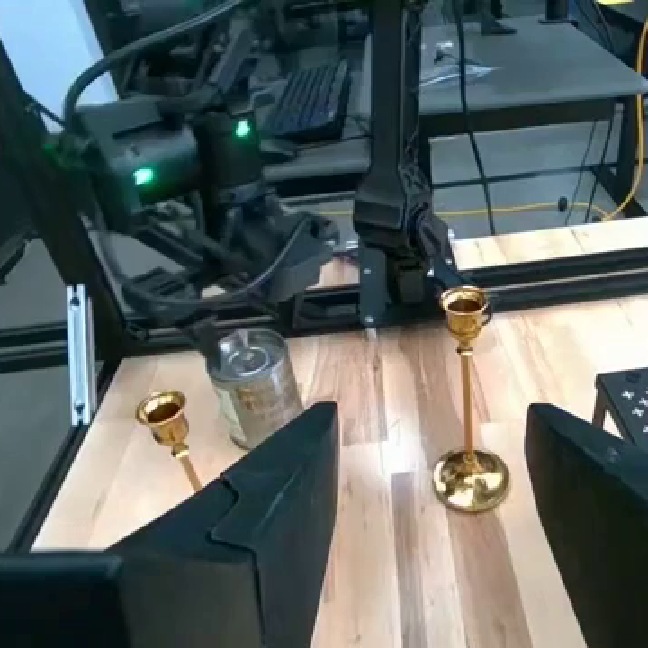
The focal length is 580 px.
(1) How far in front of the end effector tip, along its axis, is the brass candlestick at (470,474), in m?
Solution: about 0.329 m
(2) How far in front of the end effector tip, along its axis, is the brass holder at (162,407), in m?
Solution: about 0.249 m
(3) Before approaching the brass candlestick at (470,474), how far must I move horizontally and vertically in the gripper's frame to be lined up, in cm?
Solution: right by 6.0 cm, then down by 24.2 cm
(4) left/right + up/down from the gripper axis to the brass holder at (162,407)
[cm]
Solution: left by 16.3 cm, then down by 13.3 cm
